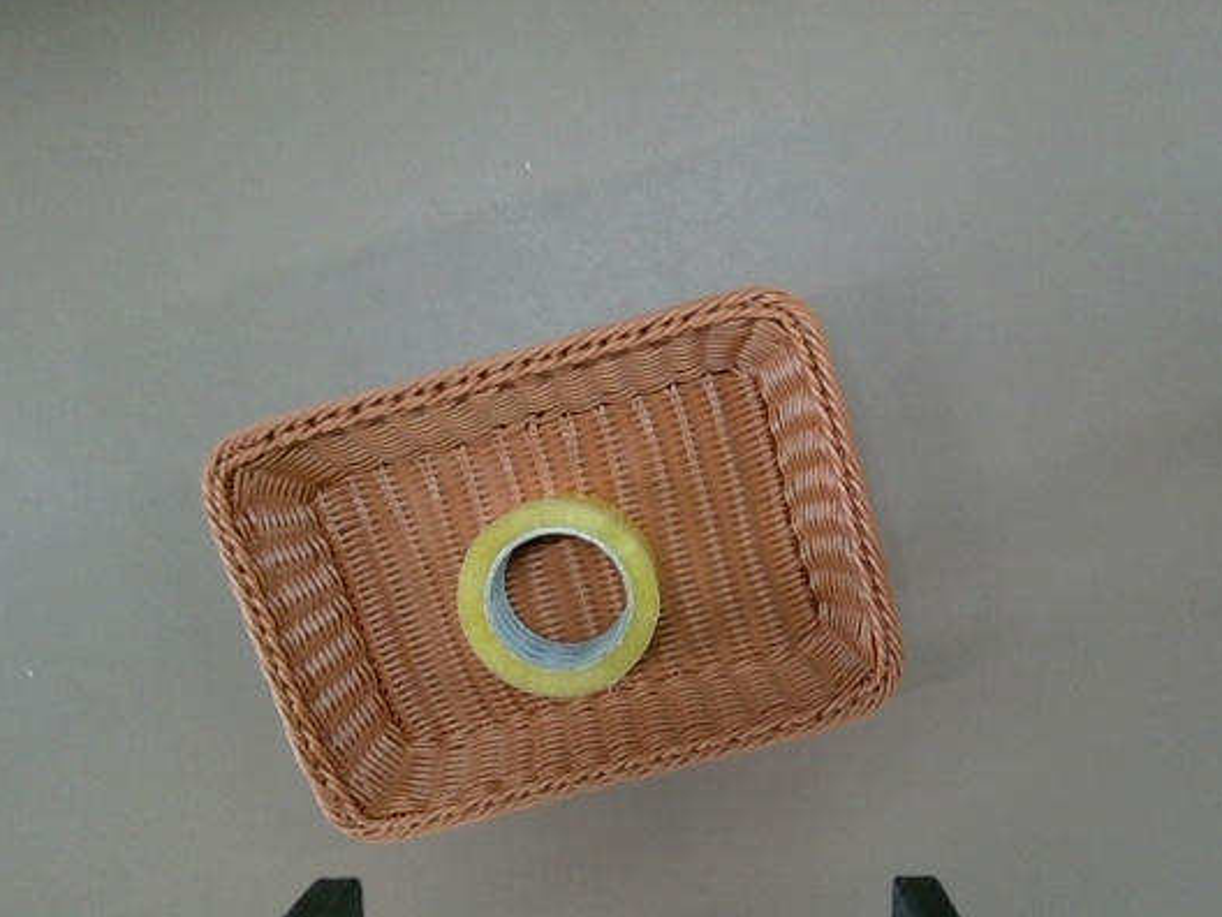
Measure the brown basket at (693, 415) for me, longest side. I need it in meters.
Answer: 0.341m.
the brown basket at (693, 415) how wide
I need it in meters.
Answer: 0.240m.
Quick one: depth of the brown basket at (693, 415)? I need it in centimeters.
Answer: 52.9cm.
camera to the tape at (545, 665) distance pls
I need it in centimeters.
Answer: 50.4cm.
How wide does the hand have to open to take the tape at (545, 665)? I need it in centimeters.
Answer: 10.9cm.
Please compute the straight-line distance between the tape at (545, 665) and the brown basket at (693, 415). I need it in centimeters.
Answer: 16.8cm.
